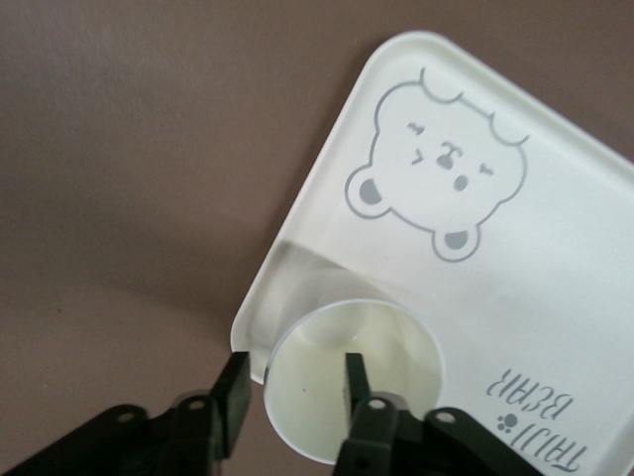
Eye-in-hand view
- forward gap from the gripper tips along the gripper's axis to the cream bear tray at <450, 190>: 2.9 inches
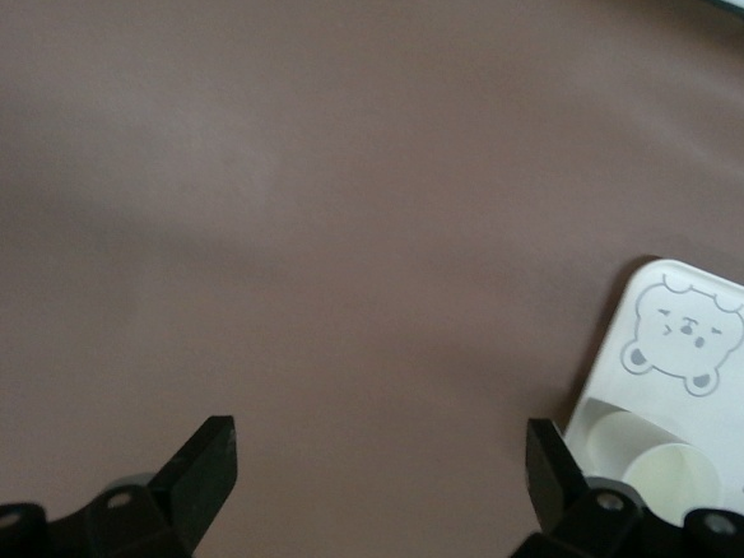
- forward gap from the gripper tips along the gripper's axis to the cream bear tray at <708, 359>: 10.3 inches
